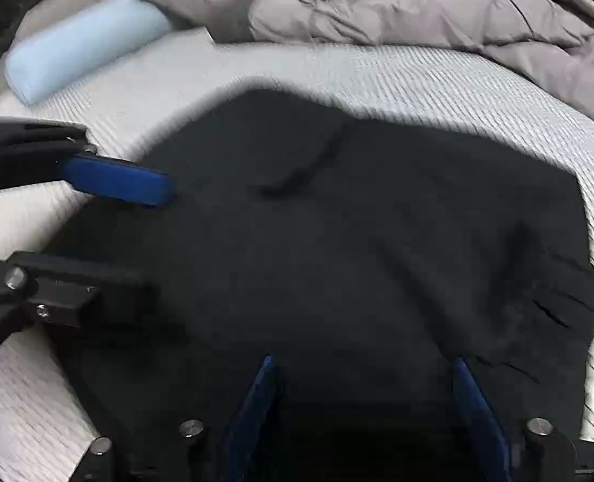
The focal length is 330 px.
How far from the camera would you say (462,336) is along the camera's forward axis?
117 millimetres

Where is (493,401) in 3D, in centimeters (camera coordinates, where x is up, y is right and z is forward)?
(-4.3, 5.1, 6.9)

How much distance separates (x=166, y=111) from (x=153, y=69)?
229 millimetres

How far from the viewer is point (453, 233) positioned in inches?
5.97

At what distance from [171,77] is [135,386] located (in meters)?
0.461

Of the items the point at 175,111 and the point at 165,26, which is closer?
the point at 175,111

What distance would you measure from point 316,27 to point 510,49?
0.327 m

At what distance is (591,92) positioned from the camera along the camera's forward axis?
308mm

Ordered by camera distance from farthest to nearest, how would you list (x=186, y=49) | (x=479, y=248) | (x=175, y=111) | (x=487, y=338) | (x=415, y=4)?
(x=186, y=49) > (x=415, y=4) > (x=175, y=111) > (x=479, y=248) > (x=487, y=338)

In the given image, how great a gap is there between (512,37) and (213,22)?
1.864ft

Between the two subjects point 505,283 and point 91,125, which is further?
point 91,125

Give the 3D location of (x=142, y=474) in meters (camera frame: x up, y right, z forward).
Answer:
(-0.052, -0.040, 0.058)

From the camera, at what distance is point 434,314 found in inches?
4.93

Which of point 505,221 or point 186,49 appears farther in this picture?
point 186,49

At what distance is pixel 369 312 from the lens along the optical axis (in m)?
0.130

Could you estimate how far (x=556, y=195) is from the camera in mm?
172

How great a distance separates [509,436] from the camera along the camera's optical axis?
2.21 inches

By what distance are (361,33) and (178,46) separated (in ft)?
1.234

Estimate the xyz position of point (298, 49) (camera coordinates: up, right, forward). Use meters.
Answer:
(0.309, -0.010, 0.472)

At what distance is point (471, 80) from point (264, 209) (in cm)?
36.1

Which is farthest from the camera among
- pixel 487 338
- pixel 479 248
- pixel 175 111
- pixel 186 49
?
pixel 186 49

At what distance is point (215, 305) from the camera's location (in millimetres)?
139

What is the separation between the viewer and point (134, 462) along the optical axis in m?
0.061
